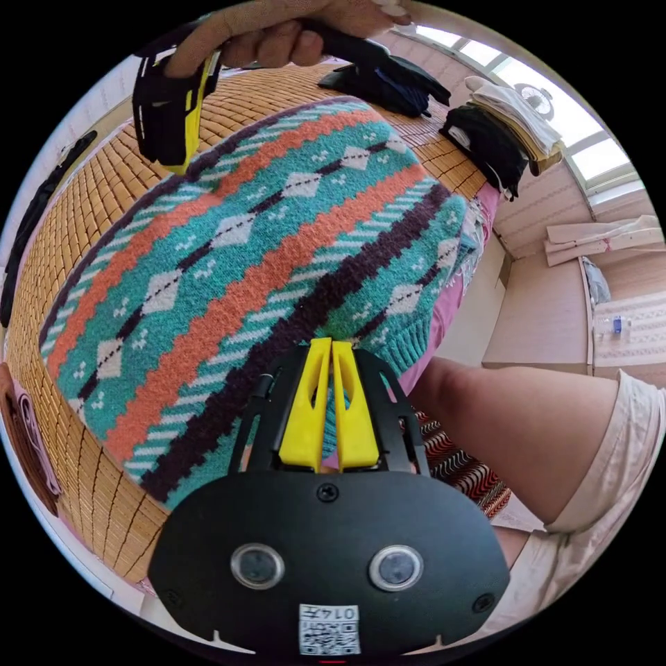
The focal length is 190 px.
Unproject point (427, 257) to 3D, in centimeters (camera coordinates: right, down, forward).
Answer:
(9.4, -8.6, 18.0)

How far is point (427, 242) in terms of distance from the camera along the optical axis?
0.18 meters

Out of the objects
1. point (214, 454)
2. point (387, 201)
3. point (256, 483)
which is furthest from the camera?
point (387, 201)

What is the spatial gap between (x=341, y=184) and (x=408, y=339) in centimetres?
16.8

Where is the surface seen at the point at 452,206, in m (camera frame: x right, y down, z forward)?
(0.148, -0.169, 0.187)

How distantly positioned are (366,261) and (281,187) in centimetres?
10.7

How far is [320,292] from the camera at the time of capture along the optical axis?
5.99 inches

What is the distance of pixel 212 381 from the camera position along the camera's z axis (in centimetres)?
12.6

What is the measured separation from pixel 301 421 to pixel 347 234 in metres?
0.15

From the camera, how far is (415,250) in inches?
6.98

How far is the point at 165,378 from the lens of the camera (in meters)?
0.11

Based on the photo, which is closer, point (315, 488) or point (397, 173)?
point (315, 488)

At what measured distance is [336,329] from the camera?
6.20 inches

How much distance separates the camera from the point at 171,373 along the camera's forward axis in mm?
116

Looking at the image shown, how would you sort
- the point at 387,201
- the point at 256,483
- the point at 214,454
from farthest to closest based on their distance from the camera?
1. the point at 387,201
2. the point at 214,454
3. the point at 256,483

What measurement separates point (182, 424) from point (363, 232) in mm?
226

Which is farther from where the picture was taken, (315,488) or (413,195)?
(413,195)

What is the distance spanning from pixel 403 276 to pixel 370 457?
159 millimetres

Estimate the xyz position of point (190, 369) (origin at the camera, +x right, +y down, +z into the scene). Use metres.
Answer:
(-0.110, 0.023, 0.121)

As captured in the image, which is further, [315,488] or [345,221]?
[345,221]

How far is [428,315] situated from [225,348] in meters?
0.18

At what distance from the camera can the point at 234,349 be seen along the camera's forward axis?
0.434 ft

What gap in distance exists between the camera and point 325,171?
153 millimetres
